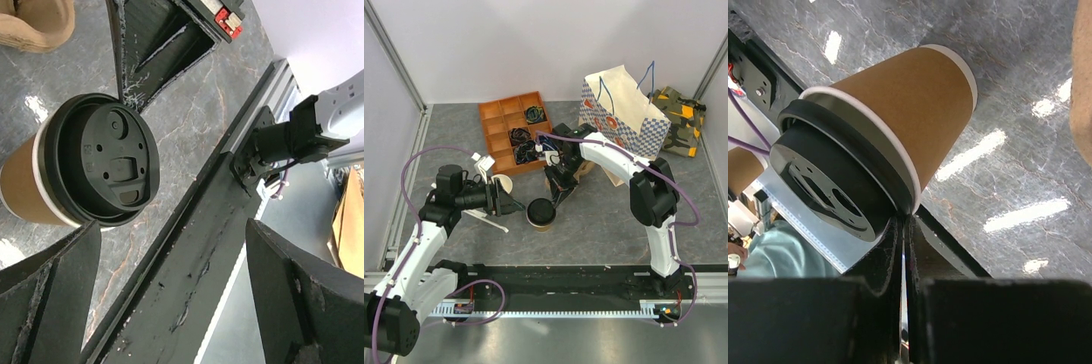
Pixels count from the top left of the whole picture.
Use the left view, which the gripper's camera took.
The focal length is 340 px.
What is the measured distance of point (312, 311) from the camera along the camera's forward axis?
7.8 cm

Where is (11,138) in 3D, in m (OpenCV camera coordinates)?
(-0.143, -0.037, 0.283)

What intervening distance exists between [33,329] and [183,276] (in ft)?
1.14

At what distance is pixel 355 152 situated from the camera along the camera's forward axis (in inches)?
33.68

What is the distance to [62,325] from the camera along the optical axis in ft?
0.33

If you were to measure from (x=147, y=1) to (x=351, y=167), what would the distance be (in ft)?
2.96

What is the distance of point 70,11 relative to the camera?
11.01 inches

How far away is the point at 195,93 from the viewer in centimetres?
49.8

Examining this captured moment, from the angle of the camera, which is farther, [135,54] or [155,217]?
[155,217]

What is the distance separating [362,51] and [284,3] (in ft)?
0.63

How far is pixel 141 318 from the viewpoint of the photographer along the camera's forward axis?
0.35 metres

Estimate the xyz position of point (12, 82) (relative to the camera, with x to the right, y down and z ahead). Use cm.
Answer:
(-14.6, -8.6, 29.1)

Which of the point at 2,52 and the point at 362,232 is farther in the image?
the point at 362,232

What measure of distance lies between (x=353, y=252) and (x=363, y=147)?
0.874 ft

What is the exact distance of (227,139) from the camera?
55.2 cm

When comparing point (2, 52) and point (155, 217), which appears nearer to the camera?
point (2, 52)

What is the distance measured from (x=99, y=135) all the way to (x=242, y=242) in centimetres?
37.3

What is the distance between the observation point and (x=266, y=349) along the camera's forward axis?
0.383 feet

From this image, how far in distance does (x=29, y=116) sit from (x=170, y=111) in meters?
0.19

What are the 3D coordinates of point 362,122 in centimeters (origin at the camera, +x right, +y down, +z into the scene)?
(23.4, -7.7, 44.5)

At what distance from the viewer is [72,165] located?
0.636 feet

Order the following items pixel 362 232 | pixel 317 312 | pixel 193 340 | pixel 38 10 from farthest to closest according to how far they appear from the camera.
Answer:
pixel 362 232, pixel 193 340, pixel 38 10, pixel 317 312

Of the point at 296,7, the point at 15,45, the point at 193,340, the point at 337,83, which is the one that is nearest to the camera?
the point at 15,45
